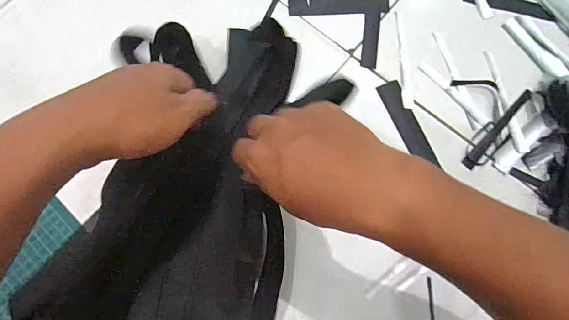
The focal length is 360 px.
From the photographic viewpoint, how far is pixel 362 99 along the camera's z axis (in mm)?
456

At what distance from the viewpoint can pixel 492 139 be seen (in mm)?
456

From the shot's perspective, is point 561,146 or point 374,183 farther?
point 561,146

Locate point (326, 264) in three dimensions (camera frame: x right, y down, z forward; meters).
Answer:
(0.047, 0.117, 0.420)

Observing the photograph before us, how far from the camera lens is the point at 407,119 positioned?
1.519ft

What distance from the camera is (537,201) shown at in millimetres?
438

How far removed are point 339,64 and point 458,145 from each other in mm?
180

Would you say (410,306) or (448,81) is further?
(448,81)

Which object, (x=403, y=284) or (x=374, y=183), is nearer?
(x=374, y=183)

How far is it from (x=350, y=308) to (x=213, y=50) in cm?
35.5

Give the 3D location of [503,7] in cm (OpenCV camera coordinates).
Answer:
(30.4, -21.1, 48.7)

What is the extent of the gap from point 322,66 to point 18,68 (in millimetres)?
391

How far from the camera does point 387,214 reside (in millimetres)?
216

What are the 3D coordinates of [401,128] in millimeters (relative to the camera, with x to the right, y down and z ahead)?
(148, -41, 458)

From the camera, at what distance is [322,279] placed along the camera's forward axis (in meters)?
0.419

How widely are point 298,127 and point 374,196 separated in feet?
0.223

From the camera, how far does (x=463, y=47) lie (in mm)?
476

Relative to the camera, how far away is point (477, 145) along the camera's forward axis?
45.4cm

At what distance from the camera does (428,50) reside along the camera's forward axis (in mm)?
473

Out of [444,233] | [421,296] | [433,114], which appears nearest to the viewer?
[444,233]

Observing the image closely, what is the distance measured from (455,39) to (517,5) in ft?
0.362

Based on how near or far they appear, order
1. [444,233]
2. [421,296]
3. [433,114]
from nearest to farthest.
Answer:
[444,233]
[421,296]
[433,114]

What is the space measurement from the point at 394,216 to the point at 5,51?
531mm
